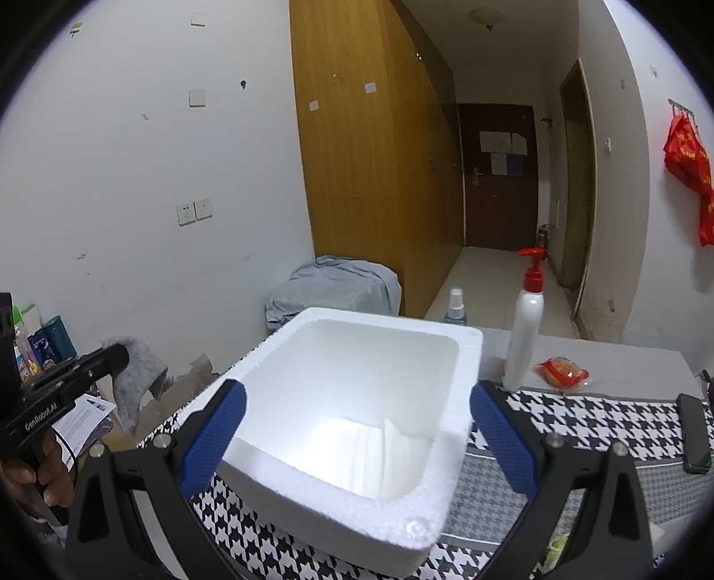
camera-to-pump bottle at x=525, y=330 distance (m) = 0.296
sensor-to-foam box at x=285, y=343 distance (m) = 0.232
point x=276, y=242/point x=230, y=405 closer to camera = point x=230, y=405
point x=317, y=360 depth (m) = 0.267
